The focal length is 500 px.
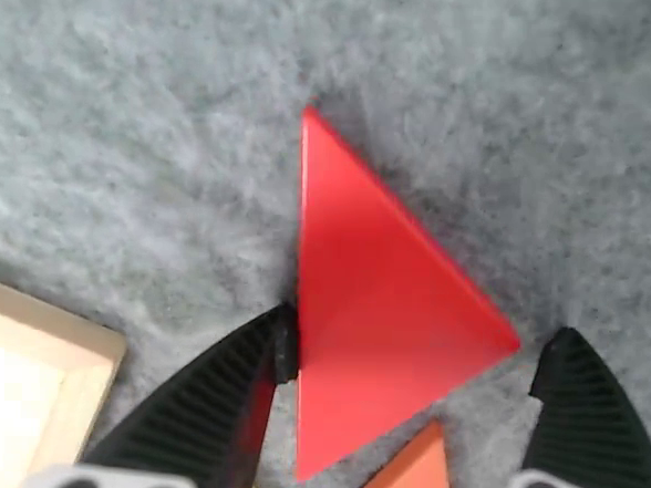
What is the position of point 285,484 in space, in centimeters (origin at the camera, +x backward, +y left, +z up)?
(-14.5, 1.2, -6.9)

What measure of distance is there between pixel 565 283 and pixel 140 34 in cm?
10.1

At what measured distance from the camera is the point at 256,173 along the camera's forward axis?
0.103m

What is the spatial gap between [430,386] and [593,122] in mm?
67

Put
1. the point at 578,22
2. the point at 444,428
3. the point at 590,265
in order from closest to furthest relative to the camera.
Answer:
the point at 578,22 < the point at 590,265 < the point at 444,428

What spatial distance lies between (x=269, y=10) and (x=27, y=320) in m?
0.084

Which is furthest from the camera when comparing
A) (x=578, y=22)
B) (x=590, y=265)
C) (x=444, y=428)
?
(x=444, y=428)

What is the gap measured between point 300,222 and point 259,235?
1.2 cm

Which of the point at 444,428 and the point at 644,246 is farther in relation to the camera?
the point at 444,428

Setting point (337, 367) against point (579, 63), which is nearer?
point (579, 63)

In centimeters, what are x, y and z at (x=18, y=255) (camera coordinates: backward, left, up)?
(-11.4, 6.9, -0.2)

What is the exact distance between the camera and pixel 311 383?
11.9 centimetres

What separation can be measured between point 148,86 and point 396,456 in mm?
110

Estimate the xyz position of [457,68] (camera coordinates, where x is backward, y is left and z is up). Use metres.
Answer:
(-0.092, -0.025, 0.033)

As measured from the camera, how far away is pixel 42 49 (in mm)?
95

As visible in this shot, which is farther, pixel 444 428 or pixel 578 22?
pixel 444 428

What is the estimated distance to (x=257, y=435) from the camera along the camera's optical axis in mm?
100

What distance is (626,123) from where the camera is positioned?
9.5cm

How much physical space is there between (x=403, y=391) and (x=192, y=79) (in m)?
0.083

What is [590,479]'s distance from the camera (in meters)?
0.076

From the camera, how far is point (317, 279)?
0.350 feet

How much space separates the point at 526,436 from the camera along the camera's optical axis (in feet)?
0.430

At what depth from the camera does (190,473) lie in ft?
0.258
